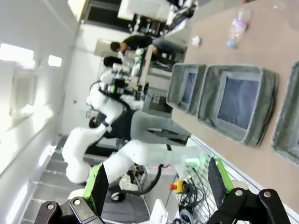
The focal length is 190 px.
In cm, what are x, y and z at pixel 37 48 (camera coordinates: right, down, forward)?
(-210.1, -119.6, 300.3)

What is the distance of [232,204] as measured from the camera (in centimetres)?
8.3

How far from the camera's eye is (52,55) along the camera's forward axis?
4074mm

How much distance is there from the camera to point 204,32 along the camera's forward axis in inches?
35.96

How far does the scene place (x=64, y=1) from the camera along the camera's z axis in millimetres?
3697

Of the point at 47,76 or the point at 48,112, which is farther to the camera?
the point at 48,112

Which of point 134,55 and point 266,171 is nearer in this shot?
point 266,171

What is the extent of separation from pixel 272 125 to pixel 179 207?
83.1cm

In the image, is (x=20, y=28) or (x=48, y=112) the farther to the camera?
(x=48, y=112)

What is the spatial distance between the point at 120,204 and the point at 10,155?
8.580ft

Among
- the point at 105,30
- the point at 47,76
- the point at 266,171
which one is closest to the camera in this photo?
the point at 266,171

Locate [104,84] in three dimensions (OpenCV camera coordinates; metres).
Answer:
(-0.212, -0.133, 0.882)

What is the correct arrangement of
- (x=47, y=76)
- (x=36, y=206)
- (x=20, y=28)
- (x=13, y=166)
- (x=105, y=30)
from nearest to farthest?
(x=20, y=28)
(x=13, y=166)
(x=36, y=206)
(x=47, y=76)
(x=105, y=30)

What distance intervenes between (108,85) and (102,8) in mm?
6461

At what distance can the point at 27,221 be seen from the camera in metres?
2.393

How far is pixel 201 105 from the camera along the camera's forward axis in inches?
27.75

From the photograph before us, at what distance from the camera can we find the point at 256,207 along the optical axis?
0.082 m

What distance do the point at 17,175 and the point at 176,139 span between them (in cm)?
279.1

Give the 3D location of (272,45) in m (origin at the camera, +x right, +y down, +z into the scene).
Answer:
(0.374, -0.207, 0.471)

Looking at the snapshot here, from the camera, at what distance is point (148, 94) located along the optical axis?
242.0 cm

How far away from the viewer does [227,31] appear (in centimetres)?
70.9

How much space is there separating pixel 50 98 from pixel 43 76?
107.9cm

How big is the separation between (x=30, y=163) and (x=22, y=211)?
3.745 ft
